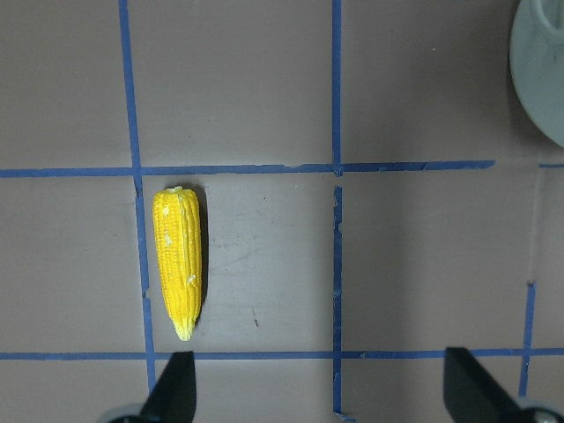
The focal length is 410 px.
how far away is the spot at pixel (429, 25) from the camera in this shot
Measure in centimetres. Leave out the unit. 45.5
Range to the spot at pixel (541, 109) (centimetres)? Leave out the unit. 42.1
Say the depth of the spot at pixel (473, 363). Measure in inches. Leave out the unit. 5.1
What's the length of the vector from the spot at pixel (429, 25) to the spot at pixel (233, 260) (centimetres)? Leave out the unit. 35.3
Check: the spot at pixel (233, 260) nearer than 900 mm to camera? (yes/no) Yes
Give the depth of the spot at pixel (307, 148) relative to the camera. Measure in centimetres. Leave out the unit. 48.2
